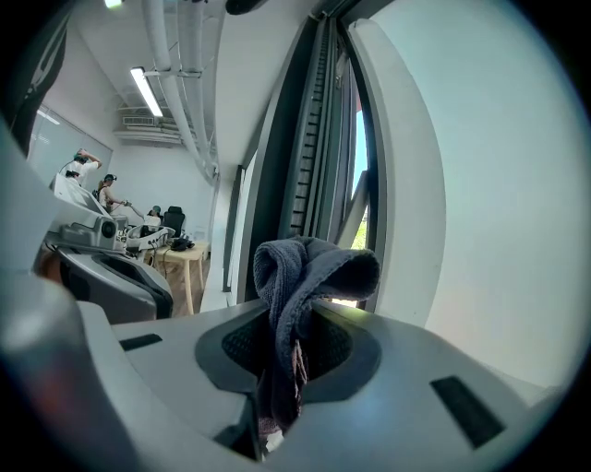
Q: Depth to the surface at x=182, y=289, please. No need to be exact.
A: 1.6 meters
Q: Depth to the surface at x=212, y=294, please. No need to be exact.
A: 1.6 meters
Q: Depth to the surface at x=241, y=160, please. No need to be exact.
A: 1.5 meters
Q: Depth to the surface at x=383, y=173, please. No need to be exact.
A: 0.2 meters
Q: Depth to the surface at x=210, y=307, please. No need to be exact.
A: 1.4 meters
